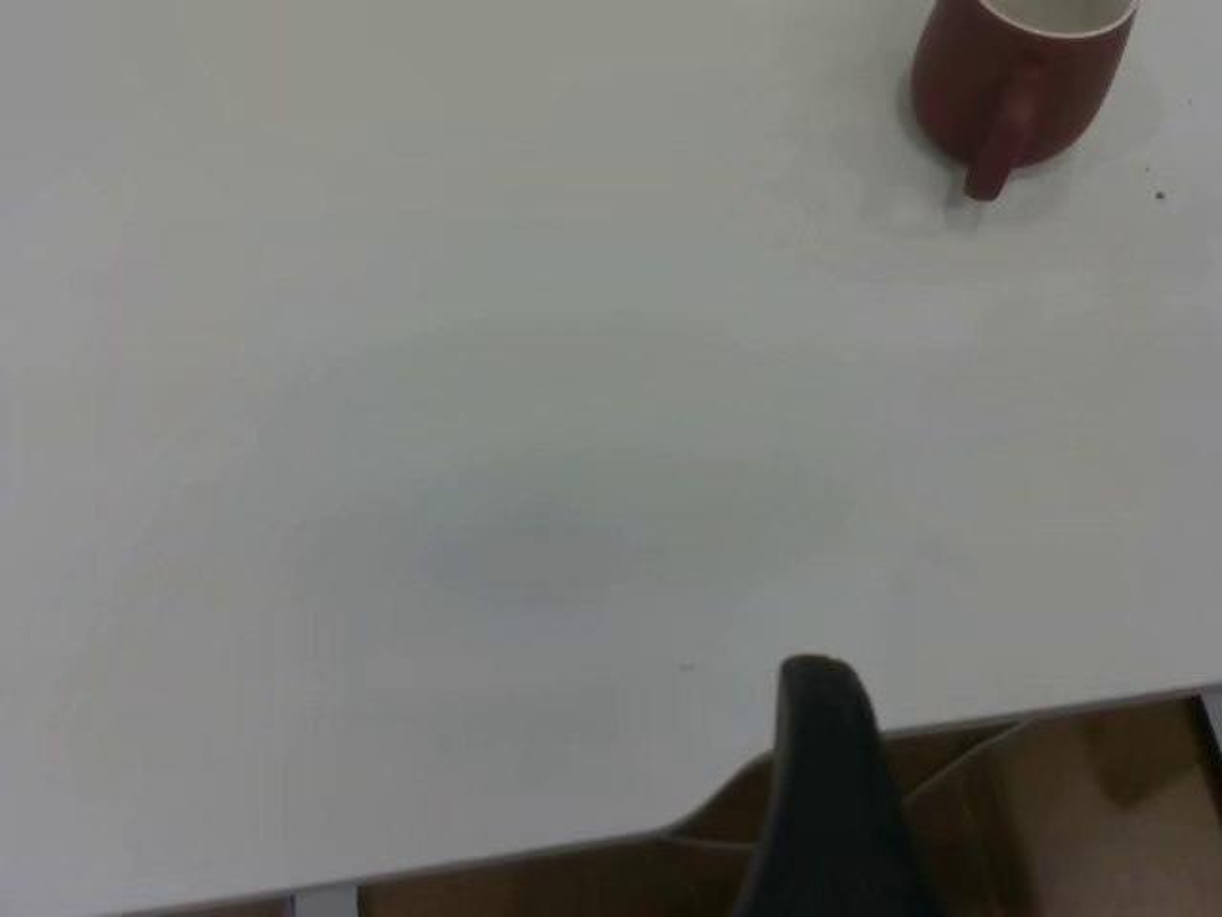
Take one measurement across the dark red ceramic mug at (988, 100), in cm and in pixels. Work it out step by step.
Actual size: about 8.7 cm
Endpoints: (913, 100), (1102, 100)
Apparent size = 1102 - 913 = 189 px
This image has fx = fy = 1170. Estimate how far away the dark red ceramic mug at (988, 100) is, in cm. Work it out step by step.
Distance = focal length * actual size / apparent size = 1170 * 8.7 / 189 = 53.9 cm
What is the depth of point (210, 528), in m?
0.489
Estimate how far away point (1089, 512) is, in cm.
50.0
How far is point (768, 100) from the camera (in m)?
0.595
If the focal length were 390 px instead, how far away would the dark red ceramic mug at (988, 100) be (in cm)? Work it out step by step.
Distance = focal length * actual size / apparent size = 390 * 8.7 / 189 = 18.0 cm
